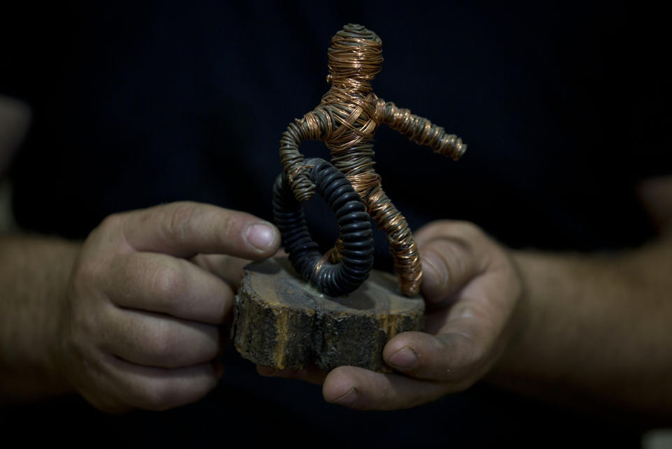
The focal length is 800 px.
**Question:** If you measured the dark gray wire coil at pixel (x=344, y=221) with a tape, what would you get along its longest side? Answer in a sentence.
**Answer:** I make the dark gray wire coil at pixel (x=344, y=221) about 60 millimetres.

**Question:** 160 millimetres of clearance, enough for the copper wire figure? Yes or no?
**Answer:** yes

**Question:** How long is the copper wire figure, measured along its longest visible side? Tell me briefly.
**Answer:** 121 millimetres, roughly.

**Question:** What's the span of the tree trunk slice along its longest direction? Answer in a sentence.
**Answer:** It comes to about 83 millimetres.

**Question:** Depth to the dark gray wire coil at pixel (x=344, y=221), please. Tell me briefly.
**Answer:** Approximately 340 millimetres.

